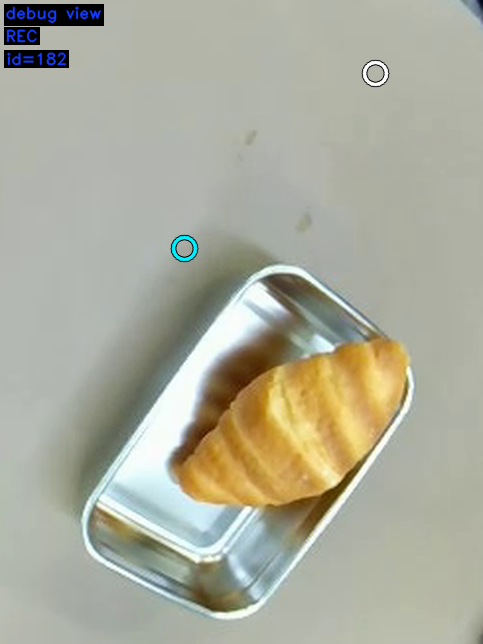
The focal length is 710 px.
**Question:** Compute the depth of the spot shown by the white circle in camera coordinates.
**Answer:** Estimated at 41.7 centimeters.

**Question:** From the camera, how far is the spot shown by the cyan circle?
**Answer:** The depth is 39.5 centimeters.

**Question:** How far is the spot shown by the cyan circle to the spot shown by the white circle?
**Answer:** 16.1 centimeters or so.

